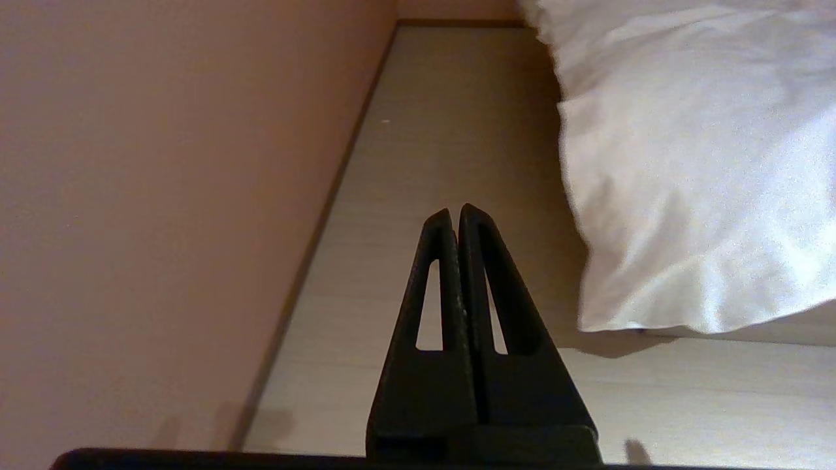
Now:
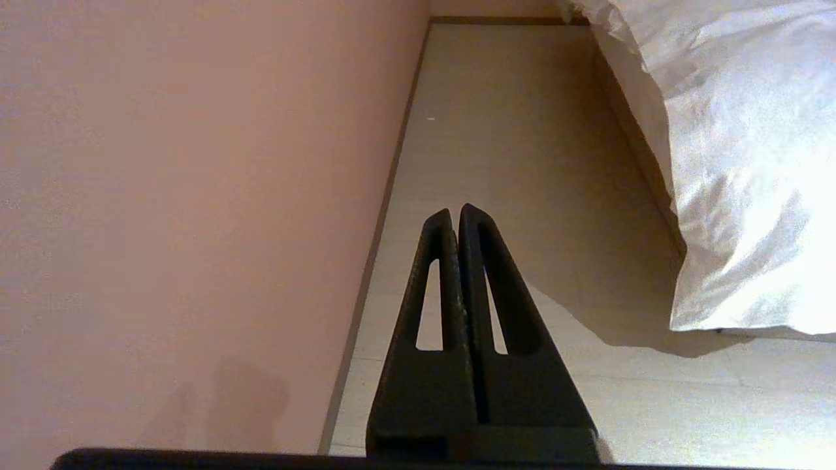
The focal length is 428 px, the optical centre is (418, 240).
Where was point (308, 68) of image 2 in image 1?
[199, 72]
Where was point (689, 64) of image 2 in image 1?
[591, 67]
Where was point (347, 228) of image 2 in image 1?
[268, 230]
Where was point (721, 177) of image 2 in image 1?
[610, 179]
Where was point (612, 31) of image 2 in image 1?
[540, 35]
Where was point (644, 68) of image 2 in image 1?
[557, 70]
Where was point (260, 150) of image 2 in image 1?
[124, 153]
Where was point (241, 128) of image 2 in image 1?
[92, 131]
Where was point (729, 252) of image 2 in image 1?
[622, 253]
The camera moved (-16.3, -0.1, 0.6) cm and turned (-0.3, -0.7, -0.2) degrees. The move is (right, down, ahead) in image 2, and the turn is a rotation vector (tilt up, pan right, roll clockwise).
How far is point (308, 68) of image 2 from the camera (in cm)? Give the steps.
In image 1: (199, 72)
Lens distortion: small
With the camera's turn undone = (199, 72) rotated by (0.3, 0.7, 0.2) degrees = (206, 70)
Disparity in x = 206 - 308 = -102 px
Pixels from centre = 206 - 418 = -212 px
Depth = (focal length * move right - pixels from centre * move ahead) / disparity = (428 * (-16.3) - (-212) * 0.6) / (-102) = (-6976.4 - (-127.2)) / (-102) = -6849.2 / (-102) = 67.1 cm
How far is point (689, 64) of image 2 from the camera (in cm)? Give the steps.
In image 1: (591, 67)
Lens distortion: small
With the camera's turn undone = (591, 67) rotated by (0.3, 0.7, 0.2) degrees = (598, 64)
Disparity in x = 598 - 689 = -91 px
Pixels from centre = 598 - 418 = 180 px
Depth = (focal length * move right - pixels from centre * move ahead) / disparity = (428 * (-16.3) - 180 * 0.6) / (-91) = (-6976.4 - 108) / (-91) = -7084.4 / (-91) = 77.9 cm
